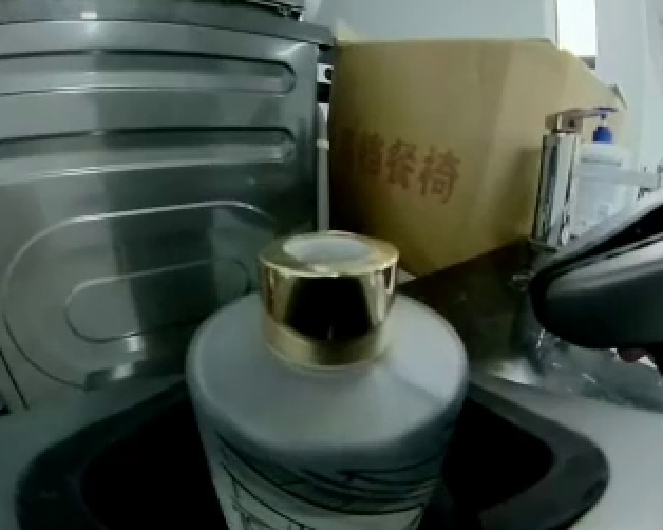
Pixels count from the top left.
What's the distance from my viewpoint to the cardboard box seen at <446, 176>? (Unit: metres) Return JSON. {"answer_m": 0.500}
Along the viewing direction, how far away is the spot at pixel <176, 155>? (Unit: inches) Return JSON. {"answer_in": 13.5}
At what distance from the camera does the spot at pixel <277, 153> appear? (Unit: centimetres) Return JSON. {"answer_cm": 42.2}
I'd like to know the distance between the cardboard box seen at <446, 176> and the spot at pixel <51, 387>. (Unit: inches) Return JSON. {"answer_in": 26.4}
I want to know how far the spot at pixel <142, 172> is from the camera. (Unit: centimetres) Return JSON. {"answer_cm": 32.4}
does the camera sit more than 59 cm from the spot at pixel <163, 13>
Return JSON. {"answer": false}
